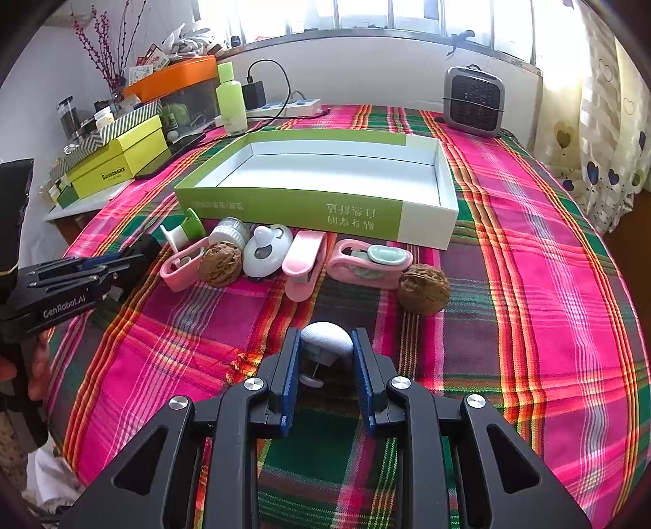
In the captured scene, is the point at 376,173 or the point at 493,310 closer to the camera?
the point at 493,310

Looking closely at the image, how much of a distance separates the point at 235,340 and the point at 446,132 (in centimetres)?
45.4

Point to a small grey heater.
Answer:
(474, 100)

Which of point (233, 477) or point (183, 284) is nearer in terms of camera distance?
point (233, 477)

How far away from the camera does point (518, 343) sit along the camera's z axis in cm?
11.3

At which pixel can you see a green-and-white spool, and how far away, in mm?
(185, 232), 175 mm

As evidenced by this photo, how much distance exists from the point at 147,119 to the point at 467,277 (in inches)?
26.45

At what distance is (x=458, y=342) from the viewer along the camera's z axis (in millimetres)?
121

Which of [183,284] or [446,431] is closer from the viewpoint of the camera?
[446,431]

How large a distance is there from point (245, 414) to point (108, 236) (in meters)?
0.328

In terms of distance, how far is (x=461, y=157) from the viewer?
0.896 ft

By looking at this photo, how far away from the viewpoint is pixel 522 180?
0.792ft

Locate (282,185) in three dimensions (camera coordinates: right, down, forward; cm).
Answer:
(-4.1, -8.9, 24.1)

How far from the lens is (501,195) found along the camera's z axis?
0.210 meters

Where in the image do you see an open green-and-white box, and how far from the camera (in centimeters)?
(285, 210), 18.2 centimeters

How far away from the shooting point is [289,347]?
0.334 feet

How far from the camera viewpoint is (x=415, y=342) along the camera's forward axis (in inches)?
4.92

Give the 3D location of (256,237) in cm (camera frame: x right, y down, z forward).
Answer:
(-4.3, -2.3, 15.7)

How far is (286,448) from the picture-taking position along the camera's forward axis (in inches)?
3.72

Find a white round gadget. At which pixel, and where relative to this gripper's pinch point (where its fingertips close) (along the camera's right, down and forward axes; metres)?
(267,250), offset (-0.036, -0.051, 0.024)
